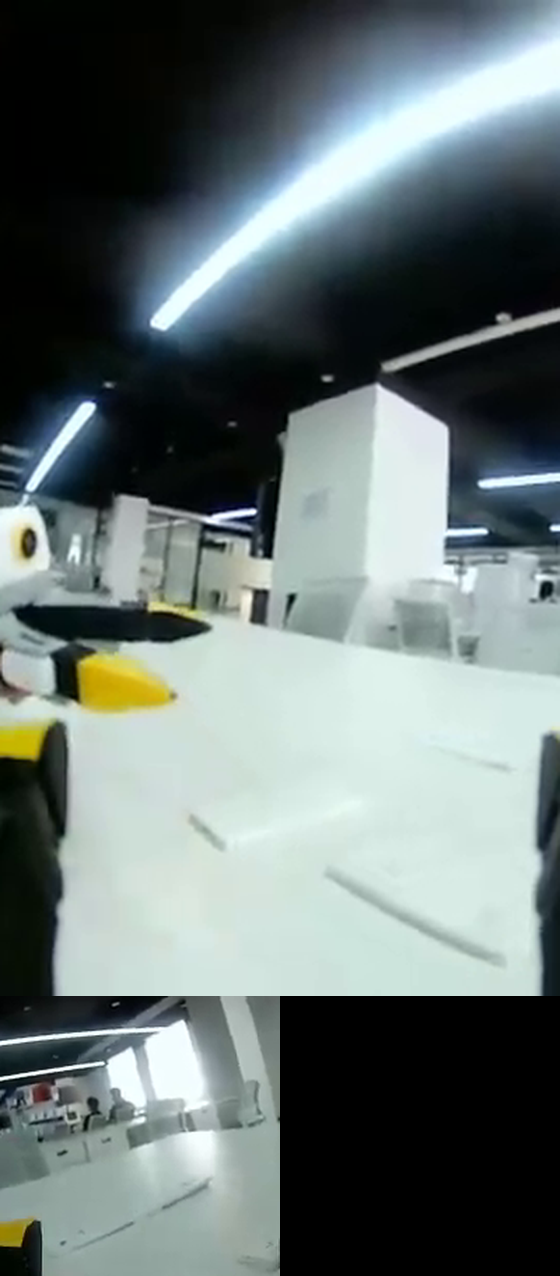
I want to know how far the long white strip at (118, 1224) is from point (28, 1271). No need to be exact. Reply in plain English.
The estimated distance from point (28, 1271) to the long white strip at (118, 1224) is 37 cm.
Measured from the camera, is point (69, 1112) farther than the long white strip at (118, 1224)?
Yep
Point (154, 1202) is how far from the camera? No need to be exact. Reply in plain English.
Point (154, 1202) has a depth from the camera of 50 cm.
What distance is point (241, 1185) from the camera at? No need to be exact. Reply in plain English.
The range from the camera to point (241, 1185) is 48 cm.
